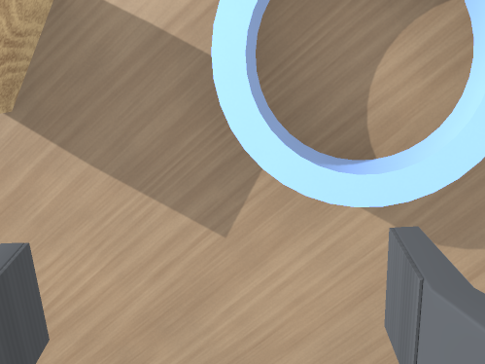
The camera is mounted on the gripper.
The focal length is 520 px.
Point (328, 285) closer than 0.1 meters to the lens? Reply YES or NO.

NO

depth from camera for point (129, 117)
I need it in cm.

20 centimeters

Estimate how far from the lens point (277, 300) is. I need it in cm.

21 centimeters

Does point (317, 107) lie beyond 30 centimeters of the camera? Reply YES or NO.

NO

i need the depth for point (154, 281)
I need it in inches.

9 inches

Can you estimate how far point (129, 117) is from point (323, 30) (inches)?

3 inches

